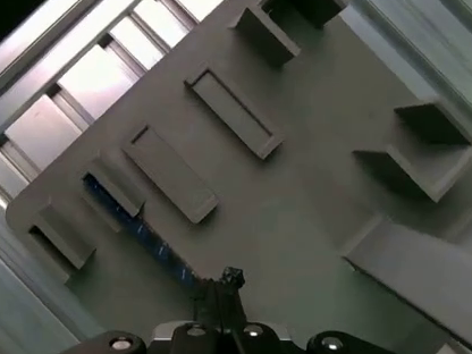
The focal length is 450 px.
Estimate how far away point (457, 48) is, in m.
0.254
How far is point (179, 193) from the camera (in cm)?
22.9
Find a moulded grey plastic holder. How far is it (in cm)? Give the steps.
Location: (430, 151)
Edge pixels: (386, 184), (452, 118)
Apparent span = √((452 − 386)² + (184 − 118)²) = 93 px
Actual span ≈ 4.7 cm
Distance from the camera = focal length × actual span / apparent span = 450 × 4.7 / 93 = 22.7 cm
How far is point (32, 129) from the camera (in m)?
0.244
